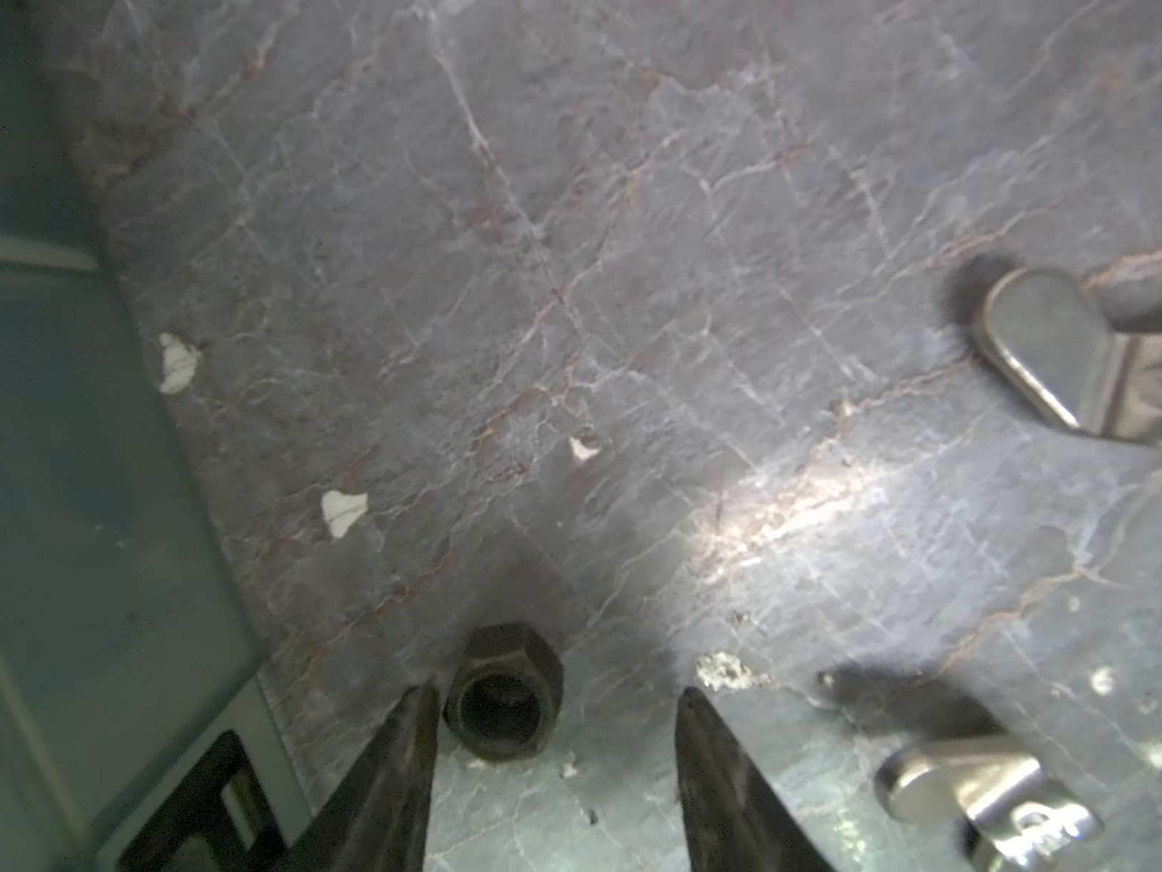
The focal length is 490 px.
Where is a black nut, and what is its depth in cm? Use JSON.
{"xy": [506, 685], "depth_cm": 9.6}
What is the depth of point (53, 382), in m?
0.07
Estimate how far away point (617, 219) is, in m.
0.09
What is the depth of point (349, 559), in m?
0.10
